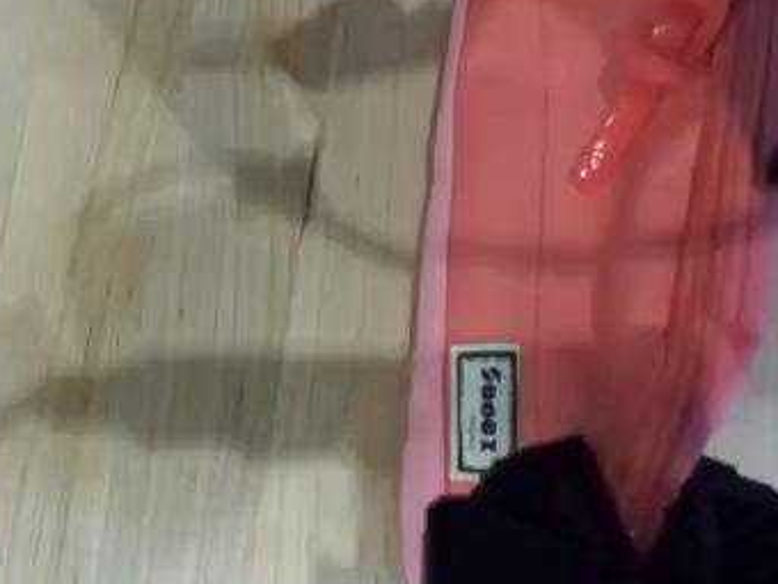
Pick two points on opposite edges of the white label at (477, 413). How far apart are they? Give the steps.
Real span: about 1.7 cm
Opposite edges: (451, 413), (515, 413)
Span in the image = 515 - 451 = 64 px
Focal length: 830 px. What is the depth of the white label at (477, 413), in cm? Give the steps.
Depth = focal length * real span / span in the image = 830 * 1.7 / 64 = 22.0 cm
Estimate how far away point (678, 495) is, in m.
0.17
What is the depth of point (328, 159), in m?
0.27
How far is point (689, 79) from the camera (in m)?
0.20
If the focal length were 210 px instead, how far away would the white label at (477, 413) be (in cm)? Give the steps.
Depth = focal length * real span / span in the image = 210 * 1.7 / 64 = 5.6 cm
